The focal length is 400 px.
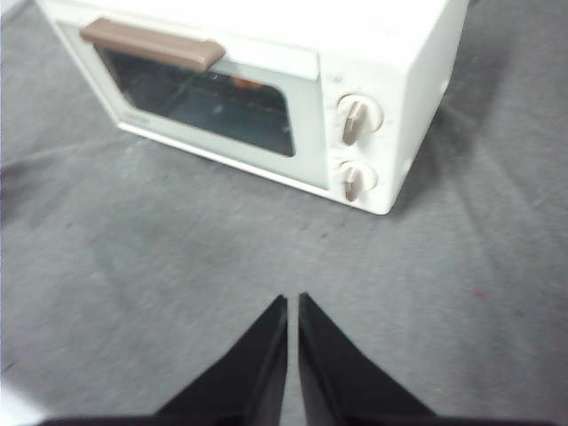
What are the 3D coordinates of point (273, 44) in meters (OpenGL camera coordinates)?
(-0.013, 0.122, -0.293)

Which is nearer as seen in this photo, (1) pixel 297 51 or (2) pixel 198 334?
(1) pixel 297 51

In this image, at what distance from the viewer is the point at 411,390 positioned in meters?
0.335

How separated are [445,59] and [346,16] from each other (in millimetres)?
134

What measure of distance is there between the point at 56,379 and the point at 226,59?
33.2 centimetres

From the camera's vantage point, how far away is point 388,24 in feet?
0.906

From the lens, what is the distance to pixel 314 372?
8.6cm

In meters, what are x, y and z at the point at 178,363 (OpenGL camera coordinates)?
(-0.104, -0.141, -0.372)

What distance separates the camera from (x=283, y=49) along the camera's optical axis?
0.293m

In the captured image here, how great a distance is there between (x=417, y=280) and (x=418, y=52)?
215 millimetres

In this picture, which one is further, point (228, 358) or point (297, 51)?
point (297, 51)

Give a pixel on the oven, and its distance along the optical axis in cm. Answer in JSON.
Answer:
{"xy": [267, 80], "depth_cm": 32.7}

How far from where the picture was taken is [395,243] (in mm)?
411

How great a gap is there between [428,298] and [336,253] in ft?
0.319

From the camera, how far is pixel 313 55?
0.931 feet

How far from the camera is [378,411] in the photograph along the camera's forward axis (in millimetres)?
66

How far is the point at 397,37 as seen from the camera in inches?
10.51
